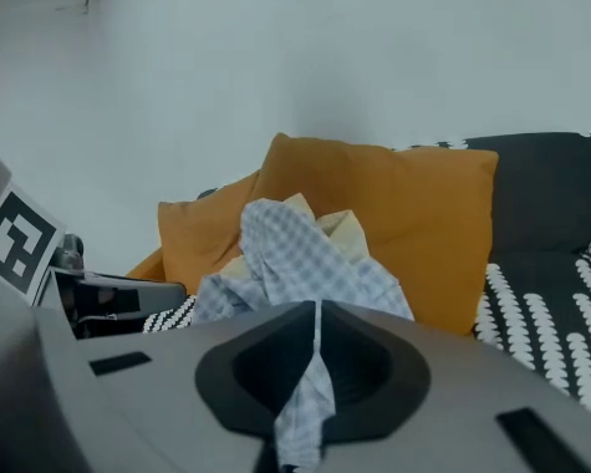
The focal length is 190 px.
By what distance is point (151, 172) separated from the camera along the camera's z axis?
1.068 m

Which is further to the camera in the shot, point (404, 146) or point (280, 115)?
point (280, 115)

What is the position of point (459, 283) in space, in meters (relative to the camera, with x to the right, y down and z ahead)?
(0.239, 0.078, 0.220)

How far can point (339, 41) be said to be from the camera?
0.294 meters

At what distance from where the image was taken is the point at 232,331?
0.075m

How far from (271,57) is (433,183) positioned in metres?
0.521

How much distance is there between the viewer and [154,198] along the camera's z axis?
1.245 metres

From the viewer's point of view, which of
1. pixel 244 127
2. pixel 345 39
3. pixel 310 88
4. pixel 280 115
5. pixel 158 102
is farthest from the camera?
pixel 158 102

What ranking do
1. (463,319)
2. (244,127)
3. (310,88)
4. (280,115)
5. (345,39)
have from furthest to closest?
1. (244,127)
2. (280,115)
3. (310,88)
4. (345,39)
5. (463,319)

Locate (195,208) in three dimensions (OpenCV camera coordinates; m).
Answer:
(-0.342, -0.088, 0.609)

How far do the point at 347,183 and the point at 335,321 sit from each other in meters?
0.275

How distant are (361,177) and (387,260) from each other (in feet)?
0.501

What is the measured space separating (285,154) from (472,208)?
1.224 ft

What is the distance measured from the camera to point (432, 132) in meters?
0.330

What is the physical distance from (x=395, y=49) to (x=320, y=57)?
183 mm

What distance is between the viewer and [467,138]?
0.969 feet

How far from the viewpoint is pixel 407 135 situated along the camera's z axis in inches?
14.27

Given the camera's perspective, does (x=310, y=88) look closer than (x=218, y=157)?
Yes

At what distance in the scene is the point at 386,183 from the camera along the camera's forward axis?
29.2 cm

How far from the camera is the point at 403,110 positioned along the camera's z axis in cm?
33.3

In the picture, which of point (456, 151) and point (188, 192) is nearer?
point (456, 151)

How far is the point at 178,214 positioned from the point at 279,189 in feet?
1.559

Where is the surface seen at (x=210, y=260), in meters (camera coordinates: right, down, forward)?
(-0.269, 0.081, 0.587)
